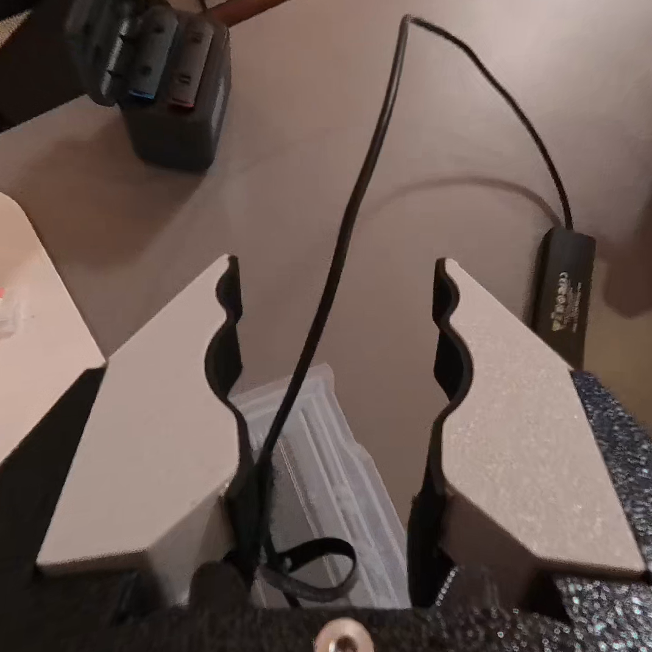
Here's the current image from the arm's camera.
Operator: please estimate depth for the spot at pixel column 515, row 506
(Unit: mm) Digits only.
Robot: 68
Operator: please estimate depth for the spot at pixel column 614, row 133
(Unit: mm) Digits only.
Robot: 364
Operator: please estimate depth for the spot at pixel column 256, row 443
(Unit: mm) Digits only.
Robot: 255
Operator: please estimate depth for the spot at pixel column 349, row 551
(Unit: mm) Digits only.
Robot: 221
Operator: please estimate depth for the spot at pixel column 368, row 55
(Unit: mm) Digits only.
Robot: 349
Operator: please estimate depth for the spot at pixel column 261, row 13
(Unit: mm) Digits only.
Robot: 346
